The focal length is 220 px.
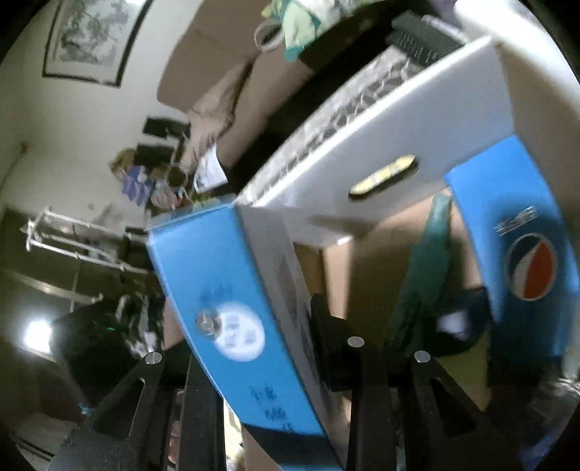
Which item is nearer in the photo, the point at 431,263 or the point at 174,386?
the point at 174,386

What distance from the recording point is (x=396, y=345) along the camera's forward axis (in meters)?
0.142

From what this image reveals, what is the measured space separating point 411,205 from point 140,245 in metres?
1.882

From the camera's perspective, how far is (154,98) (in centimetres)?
118.9

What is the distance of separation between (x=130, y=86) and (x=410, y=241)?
75.32 inches

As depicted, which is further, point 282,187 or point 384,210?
point 384,210

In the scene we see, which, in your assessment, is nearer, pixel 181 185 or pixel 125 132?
pixel 181 185

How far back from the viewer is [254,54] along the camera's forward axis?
90.4 cm

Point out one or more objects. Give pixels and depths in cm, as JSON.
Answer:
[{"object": "white bin", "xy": [380, 145], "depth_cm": 12.2}]

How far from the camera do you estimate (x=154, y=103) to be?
48.26 inches

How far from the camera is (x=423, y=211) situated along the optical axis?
16.9cm

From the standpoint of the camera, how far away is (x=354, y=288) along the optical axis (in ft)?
0.707

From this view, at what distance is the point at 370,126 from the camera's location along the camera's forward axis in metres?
0.109

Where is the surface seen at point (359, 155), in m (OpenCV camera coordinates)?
(0.048, -0.055, 0.131)

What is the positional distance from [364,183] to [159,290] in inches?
48.30

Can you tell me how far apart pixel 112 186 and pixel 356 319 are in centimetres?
222.3

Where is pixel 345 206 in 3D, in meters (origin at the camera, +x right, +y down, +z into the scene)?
(0.051, -0.029, 0.185)

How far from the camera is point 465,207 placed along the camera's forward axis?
12.0 cm
